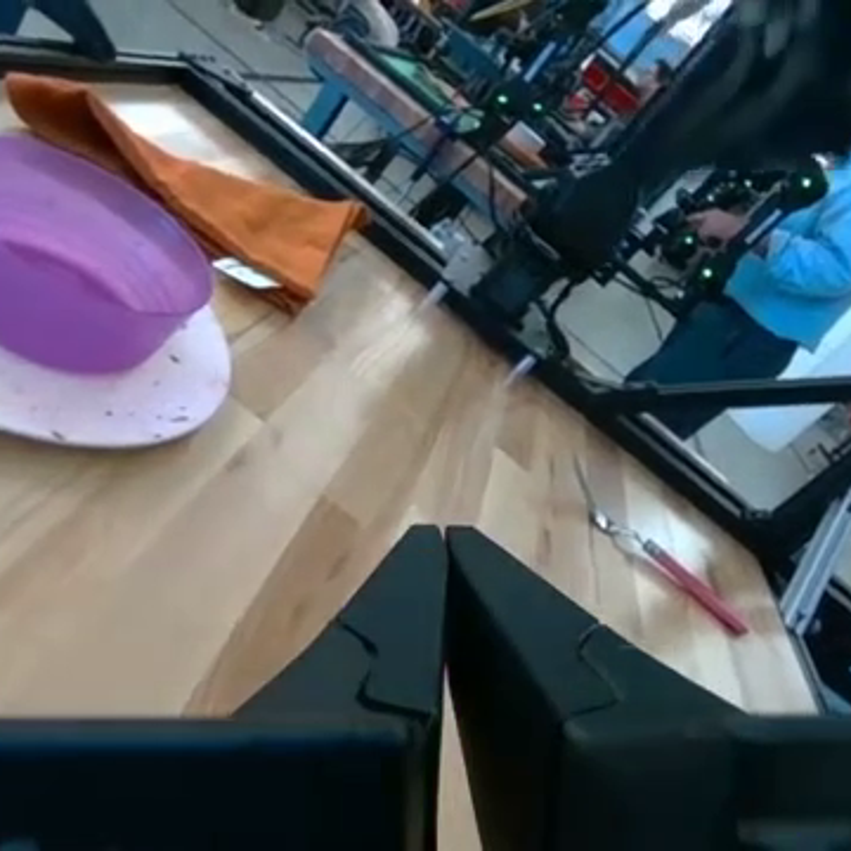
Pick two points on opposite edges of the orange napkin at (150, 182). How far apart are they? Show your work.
Actual span ≈ 20.8 cm
Edge pixels: (37, 133), (330, 260)
Apparent span = √((330 − 37)² + (260 − 133)²) = 319 px
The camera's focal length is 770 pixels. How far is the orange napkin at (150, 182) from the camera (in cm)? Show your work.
Distance = focal length × actual span ÷ apparent span = 770 × 20.8 ÷ 319 = 50.2 cm
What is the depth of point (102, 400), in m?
0.316
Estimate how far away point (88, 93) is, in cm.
44.7
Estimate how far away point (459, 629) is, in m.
0.088
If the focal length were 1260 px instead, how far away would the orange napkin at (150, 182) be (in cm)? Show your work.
Distance = focal length × actual span ÷ apparent span = 1260 × 20.8 ÷ 319 = 82.2 cm
